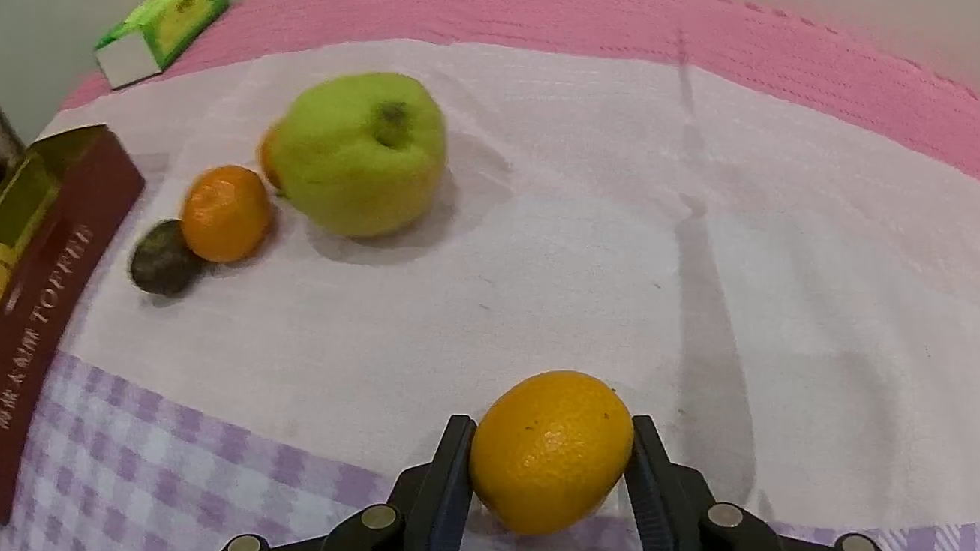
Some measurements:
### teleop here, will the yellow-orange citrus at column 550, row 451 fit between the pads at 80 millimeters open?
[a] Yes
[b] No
[a]

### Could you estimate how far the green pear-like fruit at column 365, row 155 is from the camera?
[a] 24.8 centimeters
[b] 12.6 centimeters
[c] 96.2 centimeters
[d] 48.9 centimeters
[b]

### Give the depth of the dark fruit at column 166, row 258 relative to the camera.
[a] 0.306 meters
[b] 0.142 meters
[b]

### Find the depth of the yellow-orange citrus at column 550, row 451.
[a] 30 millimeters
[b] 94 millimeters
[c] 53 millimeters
[b]

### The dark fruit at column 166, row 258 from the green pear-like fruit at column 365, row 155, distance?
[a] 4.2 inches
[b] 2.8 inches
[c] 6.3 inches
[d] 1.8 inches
[a]

